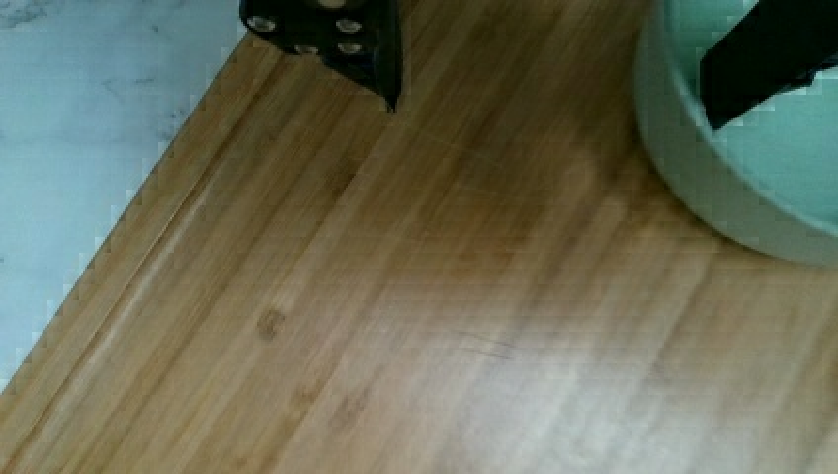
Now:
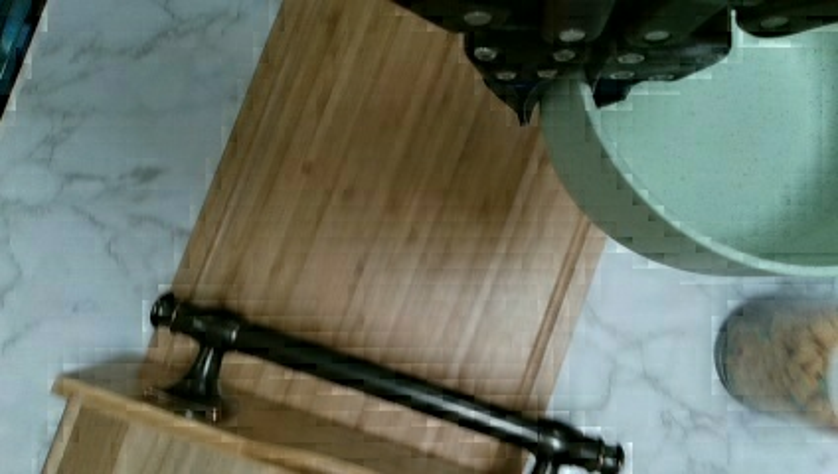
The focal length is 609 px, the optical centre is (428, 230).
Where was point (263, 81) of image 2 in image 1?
[221, 114]
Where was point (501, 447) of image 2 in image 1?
out of view
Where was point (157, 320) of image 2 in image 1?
out of view
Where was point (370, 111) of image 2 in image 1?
[442, 222]
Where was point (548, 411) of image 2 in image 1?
out of view
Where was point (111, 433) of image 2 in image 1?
out of view
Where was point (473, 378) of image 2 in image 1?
out of view
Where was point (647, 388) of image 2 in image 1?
out of view
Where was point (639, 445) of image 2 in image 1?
out of view
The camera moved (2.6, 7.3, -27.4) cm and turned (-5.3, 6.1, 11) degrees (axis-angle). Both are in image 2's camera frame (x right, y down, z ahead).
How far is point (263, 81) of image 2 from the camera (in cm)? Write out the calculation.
Same point in image 1: (221, 114)
Lens distortion: small
Corrected for the turn = (221, 114) rotated by (5.3, -6.1, -11) degrees = (115, 99)
Shift in x = 115 - 263 = -148 px
Pixels from centre = 115 - 428 = -313 px
Depth = (focal length * move right - pixels from centre * move ahead) / shift = (609 * 2.6 - (-313) * (-27.4)) / (-148) = (1583.4 - 8576.2) / (-148) = -6992.8 / (-148) = 47.2 cm
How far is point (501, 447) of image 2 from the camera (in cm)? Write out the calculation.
Same point in image 1: out of view, so can't triangulate
Estimated depth: about 46.1 cm
